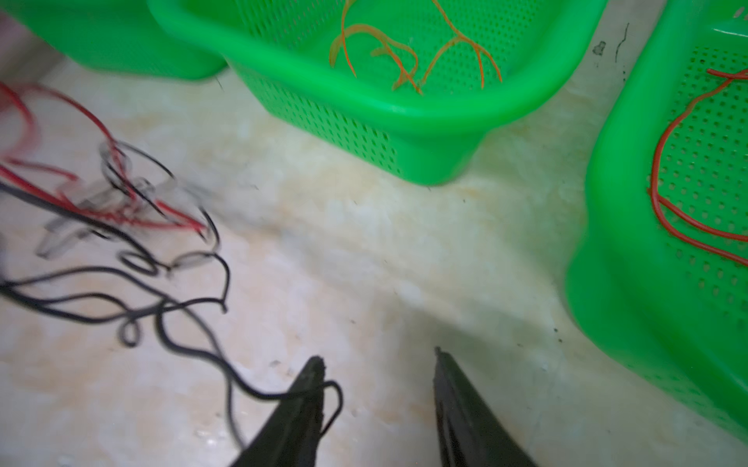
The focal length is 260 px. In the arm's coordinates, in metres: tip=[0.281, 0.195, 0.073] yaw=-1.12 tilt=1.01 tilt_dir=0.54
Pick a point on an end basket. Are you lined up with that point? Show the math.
End basket: pixel (607, 243)
Spot straight below the gripper: (393, 385)
Gap right in the picture ≈ 0.072 m
Gap up in the picture ≈ 0.031 m
Picture right, in the arm's axes = (cos(yaw), sin(yaw)) = (cos(-1.12), sin(-1.12)) = (0.436, -0.900)
Picture up, in the arm's axes = (-sin(yaw), cos(yaw)) = (0.900, 0.436)
Move = gap right · picture right + gap up · picture up = 0.072 · (0.436, -0.900) + 0.031 · (0.900, 0.436) = (0.059, -0.051) m
New position = tip + move = (0.281, 0.195) + (0.059, -0.051) = (0.340, 0.144) m
Length of the move = √(0.059² + (-0.051)²) = 0.078 m
Lined up (within 0.02 m)? 0.078 ≥ 0.02, so no
